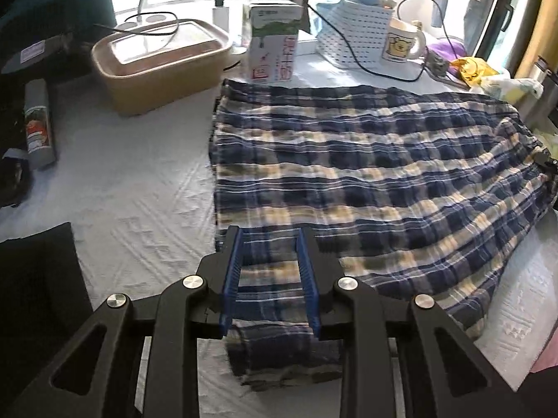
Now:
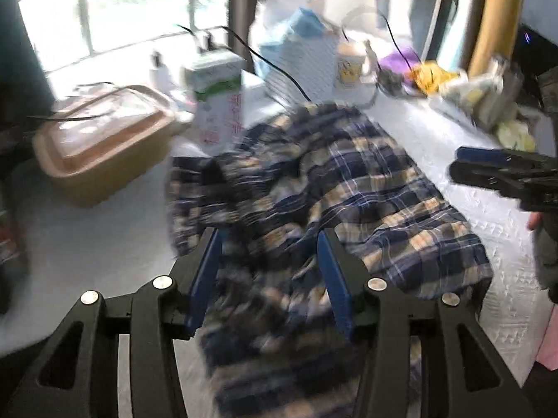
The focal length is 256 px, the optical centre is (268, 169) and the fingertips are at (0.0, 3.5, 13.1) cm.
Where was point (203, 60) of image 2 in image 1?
[264, 1]
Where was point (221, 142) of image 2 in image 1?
[269, 79]
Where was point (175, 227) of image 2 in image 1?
[217, 132]
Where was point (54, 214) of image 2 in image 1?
[95, 118]
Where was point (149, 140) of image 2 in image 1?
[202, 63]
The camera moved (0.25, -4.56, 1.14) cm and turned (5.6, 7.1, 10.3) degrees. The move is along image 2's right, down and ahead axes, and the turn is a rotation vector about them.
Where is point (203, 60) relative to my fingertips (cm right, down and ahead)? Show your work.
Match in image 1: (264, 1)
Lens distortion: too large to triangulate
Depth ≈ 25.8 cm
Right of the camera ≈ -7.1 cm
Down from the camera ≈ -12.0 cm
From the fingertips = (right, down, depth) − fingertips = (-7.1, -12.0, 25.8) − (0.0, 3.5, 13.1) = (-7.1, -15.5, 12.7) cm
Would closing now pinch that exact spot? no
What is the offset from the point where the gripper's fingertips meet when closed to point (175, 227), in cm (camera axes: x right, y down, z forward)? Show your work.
Match in image 1: (217, 132)
Lens distortion: too large to triangulate
Depth ≈ 20.2 cm
Right of the camera ≈ -7.9 cm
Down from the camera ≈ 4.9 cm
From the fingertips = (right, down, depth) − fingertips = (-7.9, 4.9, 20.2) − (0.0, 3.5, 13.1) = (-7.9, 1.4, 7.1) cm
Would closing now pinch that exact spot? no
